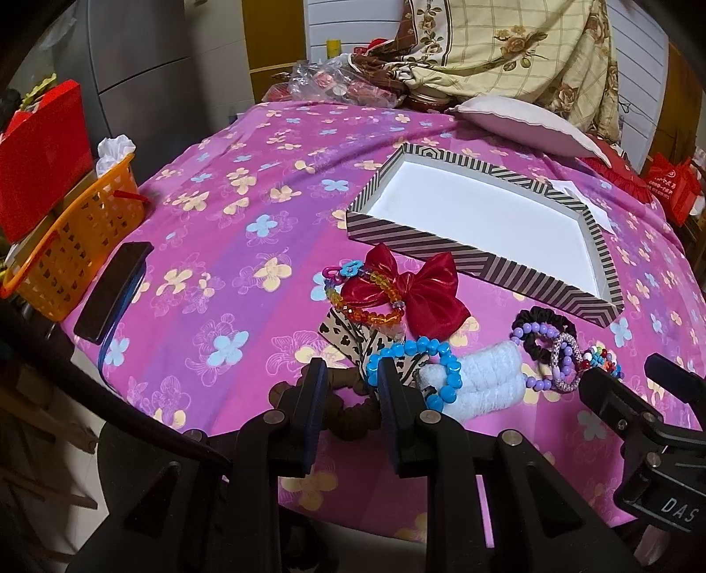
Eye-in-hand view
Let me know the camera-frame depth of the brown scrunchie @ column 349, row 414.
around 0.161 metres

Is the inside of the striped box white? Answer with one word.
Yes

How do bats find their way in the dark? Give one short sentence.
Many bats make high-pitched calls and listen for the echoes.

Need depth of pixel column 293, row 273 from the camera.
around 0.264 metres

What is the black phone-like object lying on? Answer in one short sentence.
It is lying on the table covered with a flowered purple-pink cloth.

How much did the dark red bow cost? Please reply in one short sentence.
I can't tell the bow's price from the photo.

